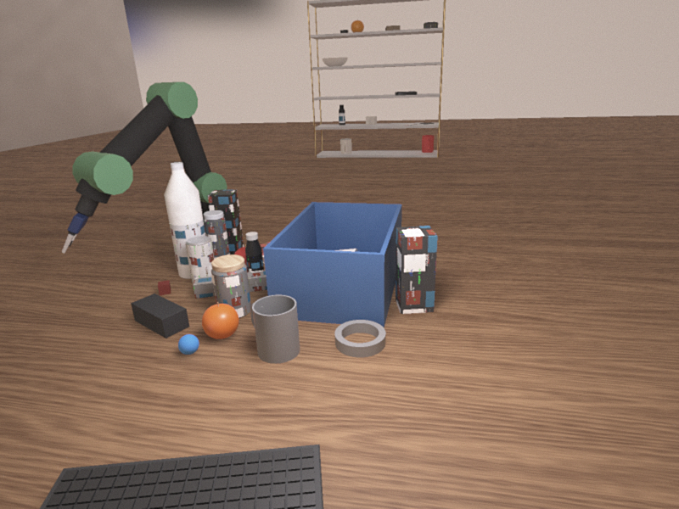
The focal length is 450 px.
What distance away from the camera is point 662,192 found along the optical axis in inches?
74.32

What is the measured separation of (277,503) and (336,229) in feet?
2.764

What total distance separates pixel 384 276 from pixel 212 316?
1.180 feet

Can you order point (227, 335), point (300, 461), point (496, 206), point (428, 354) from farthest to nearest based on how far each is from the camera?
point (496, 206)
point (227, 335)
point (428, 354)
point (300, 461)

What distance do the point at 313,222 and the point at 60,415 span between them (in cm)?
76.1

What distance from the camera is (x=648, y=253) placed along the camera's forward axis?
4.233 ft

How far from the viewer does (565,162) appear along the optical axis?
8.429ft

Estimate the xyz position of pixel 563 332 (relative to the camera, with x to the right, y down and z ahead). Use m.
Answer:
(0.463, 0.160, 0.921)

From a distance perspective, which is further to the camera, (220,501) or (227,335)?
(227,335)

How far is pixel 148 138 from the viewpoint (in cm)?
123.6

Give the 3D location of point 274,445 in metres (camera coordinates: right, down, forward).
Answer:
(-0.097, 0.285, 0.663)

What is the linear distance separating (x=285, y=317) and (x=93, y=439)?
0.354m

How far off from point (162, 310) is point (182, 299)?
14.7cm

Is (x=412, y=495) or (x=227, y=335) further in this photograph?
(x=227, y=335)

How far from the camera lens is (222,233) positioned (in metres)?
1.297

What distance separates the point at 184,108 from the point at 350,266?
77.1 cm

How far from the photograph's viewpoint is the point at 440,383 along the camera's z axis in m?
0.784

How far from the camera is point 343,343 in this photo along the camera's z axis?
0.867 meters

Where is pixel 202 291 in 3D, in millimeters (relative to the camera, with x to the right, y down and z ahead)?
(-344, 93, 1118)

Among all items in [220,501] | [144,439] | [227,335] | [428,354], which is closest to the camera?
[220,501]

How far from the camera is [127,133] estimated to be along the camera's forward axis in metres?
1.200

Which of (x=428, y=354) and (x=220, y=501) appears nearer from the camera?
(x=220, y=501)

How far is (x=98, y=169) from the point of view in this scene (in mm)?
1107
